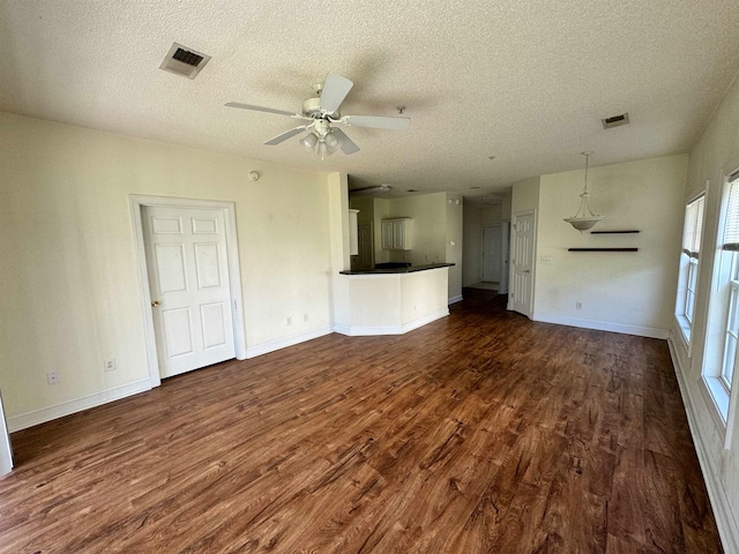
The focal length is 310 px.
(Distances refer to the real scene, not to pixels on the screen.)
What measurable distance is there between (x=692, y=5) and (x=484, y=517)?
272 centimetres

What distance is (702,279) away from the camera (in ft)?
8.73

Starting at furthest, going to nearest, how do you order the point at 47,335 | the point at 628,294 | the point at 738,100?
the point at 628,294 → the point at 47,335 → the point at 738,100

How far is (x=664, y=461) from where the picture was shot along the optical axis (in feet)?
6.74

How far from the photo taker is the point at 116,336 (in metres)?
3.04

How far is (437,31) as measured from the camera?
159cm

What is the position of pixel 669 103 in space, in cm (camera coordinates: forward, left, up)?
(246, -239, 139)

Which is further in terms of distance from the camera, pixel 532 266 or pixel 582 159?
pixel 532 266

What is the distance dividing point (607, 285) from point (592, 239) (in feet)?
2.46

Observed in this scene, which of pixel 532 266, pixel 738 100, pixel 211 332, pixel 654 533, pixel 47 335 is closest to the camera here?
pixel 654 533

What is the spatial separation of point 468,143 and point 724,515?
10.9 feet

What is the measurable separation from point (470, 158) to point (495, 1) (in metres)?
2.74

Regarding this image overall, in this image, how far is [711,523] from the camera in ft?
5.26

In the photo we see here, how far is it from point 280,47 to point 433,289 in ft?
15.2

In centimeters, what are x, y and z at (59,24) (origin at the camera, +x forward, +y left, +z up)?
(149, 150, 122)

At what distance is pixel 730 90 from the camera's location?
2.19 m

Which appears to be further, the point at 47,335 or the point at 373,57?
the point at 47,335

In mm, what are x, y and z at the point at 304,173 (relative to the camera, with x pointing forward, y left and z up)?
(4531, 958, 1517)

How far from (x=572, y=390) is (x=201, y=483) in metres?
3.22

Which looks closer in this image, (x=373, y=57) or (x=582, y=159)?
(x=373, y=57)

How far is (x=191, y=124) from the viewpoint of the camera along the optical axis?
2.72 metres

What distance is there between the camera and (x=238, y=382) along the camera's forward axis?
132 inches

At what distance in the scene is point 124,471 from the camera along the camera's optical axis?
2.09 m
